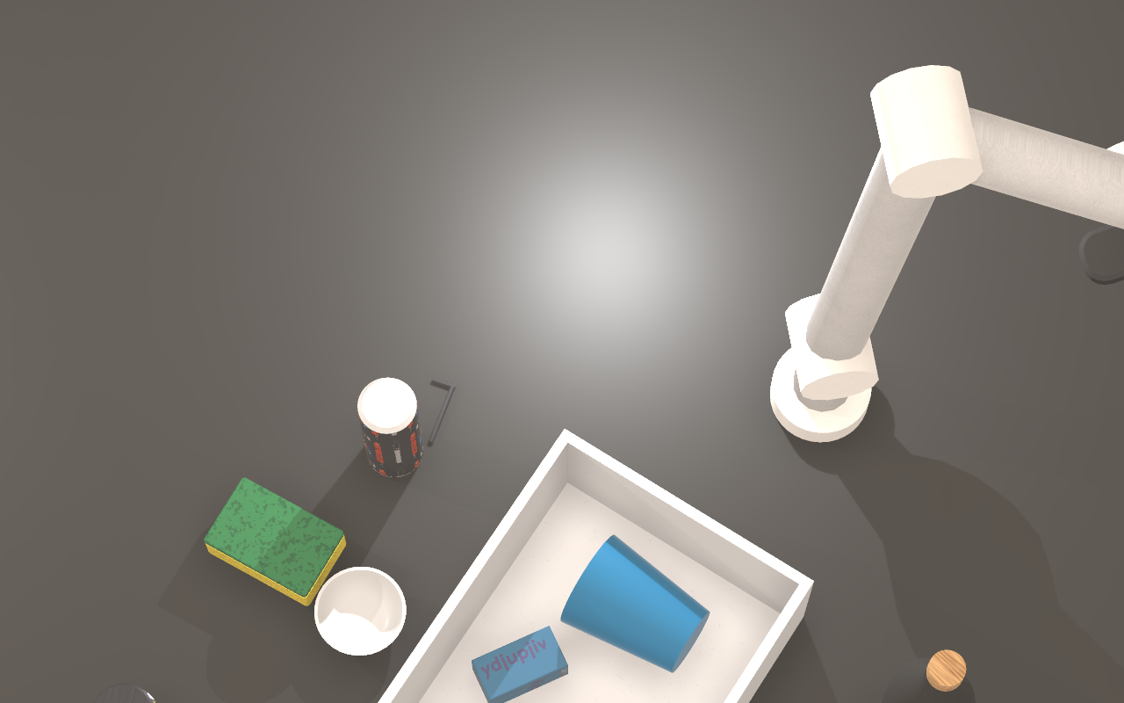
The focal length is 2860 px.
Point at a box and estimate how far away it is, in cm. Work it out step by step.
Pixel: (520, 666)
Edges: (479, 685), (559, 649)
Apparent span = √((559 − 479)² + (685 − 649)²) = 88 px
Physical span ≈ 7.9 cm
Distance from the camera = focal length × physical span ÷ apparent span = 2860 × 7.9 ÷ 88 = 256.8 cm
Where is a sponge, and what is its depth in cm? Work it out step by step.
Pixel: (275, 541)
Edges: (221, 511), (329, 571)
Apparent span = √((329 − 221)² + (571 − 511)²) = 124 px
Physical span ≈ 11.4 cm
Distance from the camera = focal length × physical span ÷ apparent span = 2860 × 11.4 ÷ 124 = 262.9 cm
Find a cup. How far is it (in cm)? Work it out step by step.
Pixel: (634, 607)
Edges: (582, 574), (694, 642)
Apparent span = √((694 − 582)² + (642 − 574)²) = 131 px
Physical span ≈ 11.5 cm
Distance from the camera = focal length × physical span ÷ apparent span = 2860 × 11.5 ÷ 131 = 251.1 cm
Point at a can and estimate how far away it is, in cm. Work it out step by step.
Pixel: (391, 427)
Edges: (362, 431), (419, 423)
Apparent span = √((419 − 362)² + (431 − 423)²) = 58 px
Physical span ≈ 5.1 cm
Distance from the camera = focal length × physical span ÷ apparent span = 2860 × 5.1 ÷ 58 = 251.5 cm
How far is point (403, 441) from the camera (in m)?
2.58
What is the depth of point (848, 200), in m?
2.76
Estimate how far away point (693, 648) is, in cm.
260.6
